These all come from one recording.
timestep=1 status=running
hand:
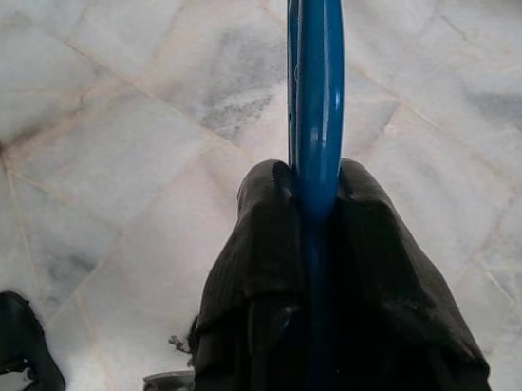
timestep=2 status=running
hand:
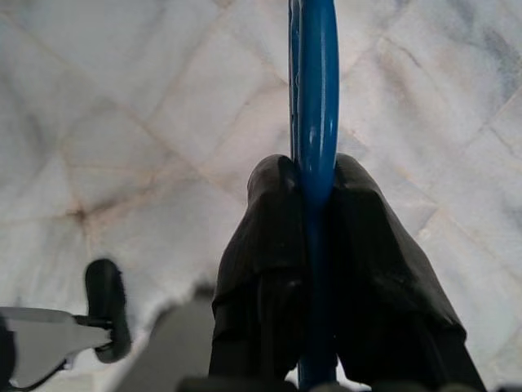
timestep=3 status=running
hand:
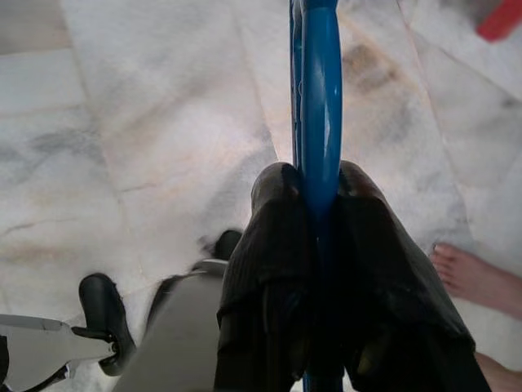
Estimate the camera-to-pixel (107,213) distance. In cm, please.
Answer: 64.3 cm
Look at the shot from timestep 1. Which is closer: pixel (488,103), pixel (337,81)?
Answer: Pixel (337,81)
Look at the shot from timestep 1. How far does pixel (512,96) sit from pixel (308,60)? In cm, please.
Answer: 86.2 cm
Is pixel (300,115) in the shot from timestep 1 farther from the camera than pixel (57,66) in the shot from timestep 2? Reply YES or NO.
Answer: NO
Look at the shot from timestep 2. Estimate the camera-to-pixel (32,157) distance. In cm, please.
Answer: 65.1 cm
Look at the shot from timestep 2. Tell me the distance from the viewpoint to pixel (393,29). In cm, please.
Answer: 65.9 cm
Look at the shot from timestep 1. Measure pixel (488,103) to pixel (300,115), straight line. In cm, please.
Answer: 82.5 cm
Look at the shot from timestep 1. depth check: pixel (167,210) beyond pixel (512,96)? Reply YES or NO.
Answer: NO
